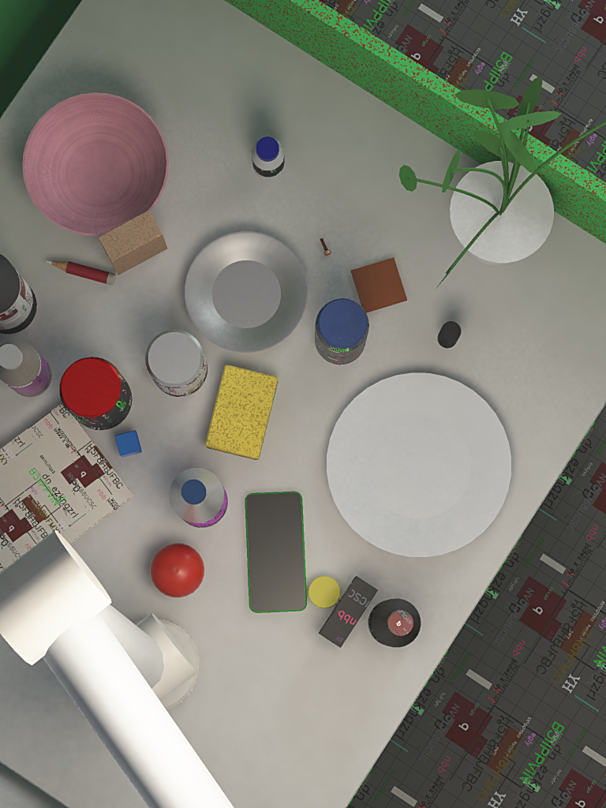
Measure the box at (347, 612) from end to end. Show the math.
Real size: about 8.7 cm
Endpoints: (329, 640), (366, 583)
Apparent size = sqrt((366 - 329)^2 + (640 - 583)^2) = 68 px
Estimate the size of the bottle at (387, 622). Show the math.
Real size: about 6.4 cm
Endpoints: (368, 622), (420, 622)
Apparent size = 420 - 368 = 52 px
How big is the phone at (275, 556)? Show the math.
Real size: about 15.5 cm
Endpoints: (273, 492), (278, 612)
Apparent size = sqrt((278 - 273)^2 + (612 - 492)^2) = 120 px
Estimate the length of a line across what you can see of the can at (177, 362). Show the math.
Real size: about 7.3 cm
Endpoints: (150, 376), (202, 350)
Apparent size = sqrt((202 - 150)^2 + (376 - 350)^2) = 58 px
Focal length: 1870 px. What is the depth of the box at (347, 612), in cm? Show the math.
Distance = focal length * real size / apparent size = 1870 * 8.7 / 68 = 239.2 cm
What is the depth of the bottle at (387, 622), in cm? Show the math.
Distance = focal length * real size / apparent size = 1870 * 6.4 / 52 = 230.2 cm
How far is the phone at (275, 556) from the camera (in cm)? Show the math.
Distance = focal length * real size / apparent size = 1870 * 15.5 / 120 = 241.5 cm
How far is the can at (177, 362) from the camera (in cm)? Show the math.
Distance = focal length * real size / apparent size = 1870 * 7.3 / 58 = 235.4 cm
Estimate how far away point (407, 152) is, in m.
2.506
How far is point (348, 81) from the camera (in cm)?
251.8
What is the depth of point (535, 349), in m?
2.476
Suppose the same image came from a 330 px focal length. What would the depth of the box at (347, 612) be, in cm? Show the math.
Distance = focal length * real size / apparent size = 330 * 8.7 / 68 = 42.2 cm
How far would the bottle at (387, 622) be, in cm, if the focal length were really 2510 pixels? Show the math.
Distance = focal length * real size / apparent size = 2510 * 6.4 / 52 = 308.9 cm
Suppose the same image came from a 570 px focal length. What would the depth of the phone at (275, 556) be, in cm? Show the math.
Distance = focal length * real size / apparent size = 570 * 15.5 / 120 = 73.6 cm
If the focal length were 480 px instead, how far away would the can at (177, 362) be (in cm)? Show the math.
Distance = focal length * real size / apparent size = 480 * 7.3 / 58 = 60.4 cm
